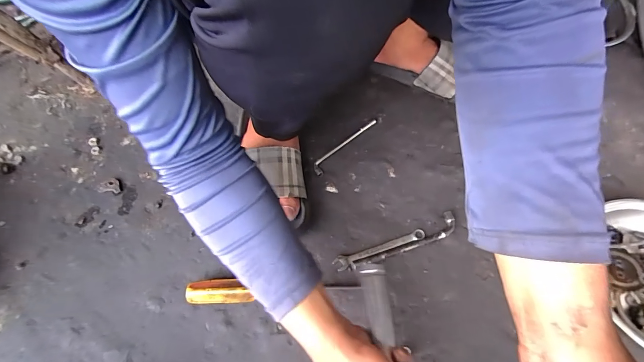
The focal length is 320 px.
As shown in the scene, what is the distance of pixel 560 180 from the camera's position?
0.203 m

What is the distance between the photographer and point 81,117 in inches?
23.30

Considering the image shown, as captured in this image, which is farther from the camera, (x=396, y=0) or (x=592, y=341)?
(x=592, y=341)

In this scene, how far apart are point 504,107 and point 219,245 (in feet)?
0.874

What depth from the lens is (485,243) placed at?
24.3cm

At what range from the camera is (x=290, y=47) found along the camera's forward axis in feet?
0.528

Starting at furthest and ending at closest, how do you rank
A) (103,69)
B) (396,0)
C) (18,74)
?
(18,74) > (103,69) > (396,0)

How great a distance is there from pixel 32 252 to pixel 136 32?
0.423m

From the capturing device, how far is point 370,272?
1.185ft

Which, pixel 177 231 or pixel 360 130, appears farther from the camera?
pixel 360 130

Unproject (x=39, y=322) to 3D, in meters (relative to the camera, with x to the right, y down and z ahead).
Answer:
(-0.360, 0.180, 0.406)

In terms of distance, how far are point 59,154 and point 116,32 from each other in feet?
1.525

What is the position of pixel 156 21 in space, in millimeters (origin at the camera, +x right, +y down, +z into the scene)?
(-116, -111, 223)

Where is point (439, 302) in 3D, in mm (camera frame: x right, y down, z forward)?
(157, 163, 427)

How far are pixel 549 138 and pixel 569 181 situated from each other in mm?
30

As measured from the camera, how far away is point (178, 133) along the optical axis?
0.909 ft

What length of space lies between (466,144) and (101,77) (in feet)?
0.933

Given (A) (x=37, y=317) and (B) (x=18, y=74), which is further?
(B) (x=18, y=74)

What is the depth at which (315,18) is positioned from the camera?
0.483 feet

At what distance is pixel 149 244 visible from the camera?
1.514ft

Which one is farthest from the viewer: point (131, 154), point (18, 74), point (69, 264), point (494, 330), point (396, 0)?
point (18, 74)

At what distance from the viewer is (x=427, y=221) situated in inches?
18.99

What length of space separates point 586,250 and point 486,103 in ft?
0.373
